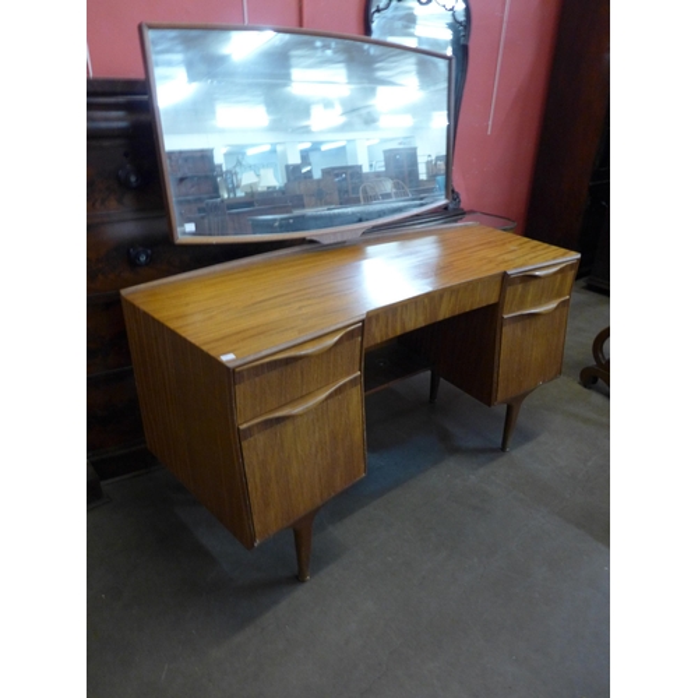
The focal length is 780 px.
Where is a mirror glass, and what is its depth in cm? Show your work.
Position in the image: (295, 131)
Edges: (155, 120), (448, 143)
Size in the image = sqrt((448 - 155)^2 + (143 - 120)^2) = 294 px
Actual size: about 101.6 cm
Depth = focal length * actual size / size in the image = 780 * 101.6 / 294 = 269.6 cm
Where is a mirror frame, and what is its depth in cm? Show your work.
Position in the image: (285, 235)
Edges: (154, 123), (450, 173)
Size in the image = sqrt((450 - 154)^2 + (173 - 123)^2) = 300 px
Actual size: about 110.5 cm
Depth = focal length * actual size / size in the image = 780 * 110.5 / 300 = 287.3 cm
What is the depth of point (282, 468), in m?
2.269
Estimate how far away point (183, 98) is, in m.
2.434
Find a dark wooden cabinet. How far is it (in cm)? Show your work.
Position in the image: (123, 261)
Edges: (117, 473), (131, 80)
Size in the image = sqrt((131 - 117)^2 + (473 - 80)^2) = 393 px
Actual size: about 132.2 cm
Depth = focal length * actual size / size in the image = 780 * 132.2 / 393 = 262.4 cm
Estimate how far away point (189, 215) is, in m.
2.544
